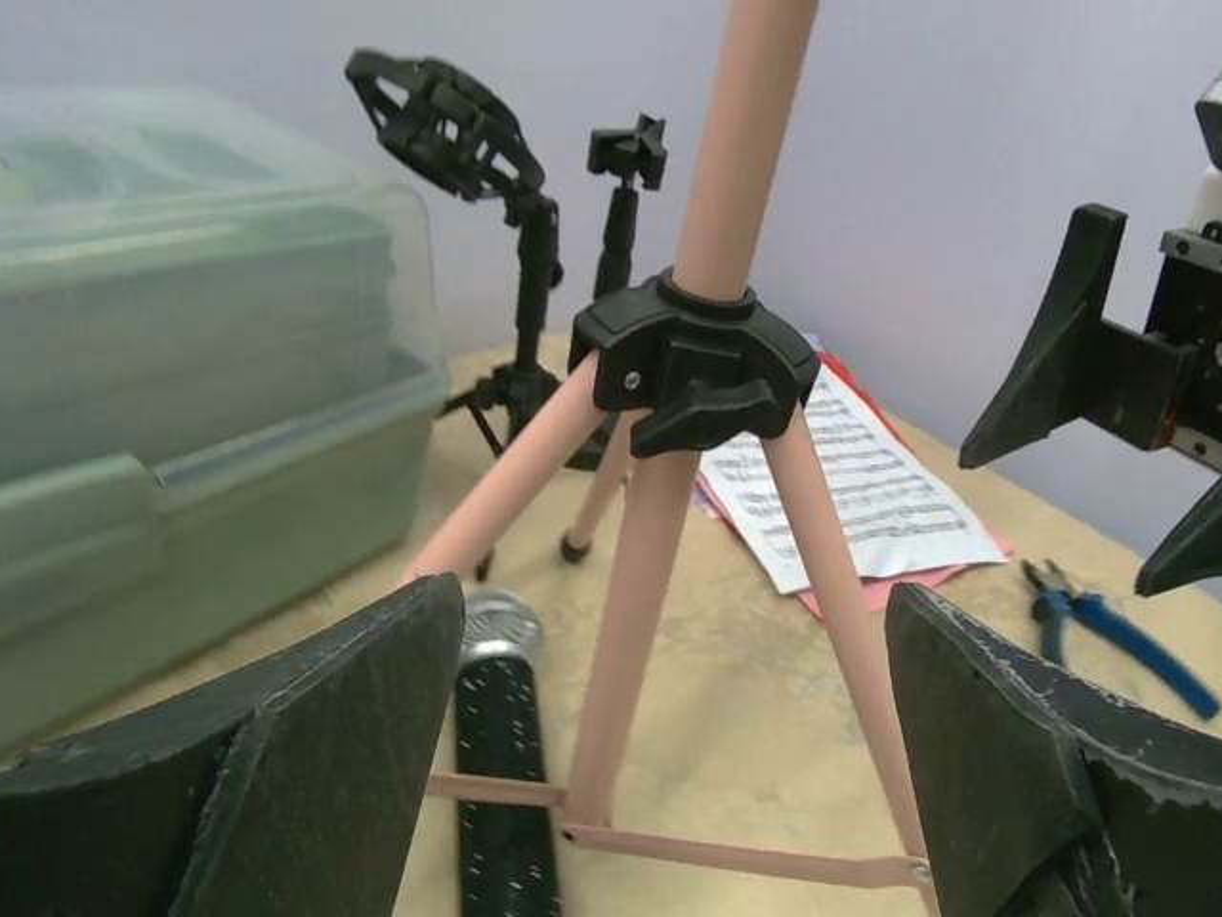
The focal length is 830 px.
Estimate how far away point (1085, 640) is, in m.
0.57
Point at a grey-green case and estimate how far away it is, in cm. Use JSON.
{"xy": [84, 440], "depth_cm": 30.7}
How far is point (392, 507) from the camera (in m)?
0.47
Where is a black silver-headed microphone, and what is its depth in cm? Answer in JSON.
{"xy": [505, 765], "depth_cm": 34.8}
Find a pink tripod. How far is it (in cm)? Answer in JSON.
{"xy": [734, 191], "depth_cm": 19.0}
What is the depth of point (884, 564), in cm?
58.1
